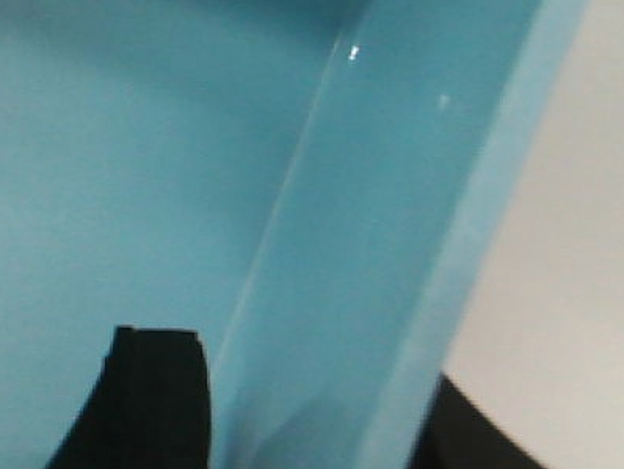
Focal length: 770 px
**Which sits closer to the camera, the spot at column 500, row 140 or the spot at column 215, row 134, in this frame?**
the spot at column 500, row 140

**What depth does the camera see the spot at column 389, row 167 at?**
about 11.8 cm

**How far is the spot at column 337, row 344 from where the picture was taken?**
about 10.6 cm

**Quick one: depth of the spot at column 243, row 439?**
about 13.8 cm

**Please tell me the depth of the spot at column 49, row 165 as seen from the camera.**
about 17.8 cm

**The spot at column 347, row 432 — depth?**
about 8.5 cm

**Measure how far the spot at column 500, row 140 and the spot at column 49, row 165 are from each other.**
about 12.6 cm

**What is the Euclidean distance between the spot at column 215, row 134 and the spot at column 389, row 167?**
about 7.3 cm

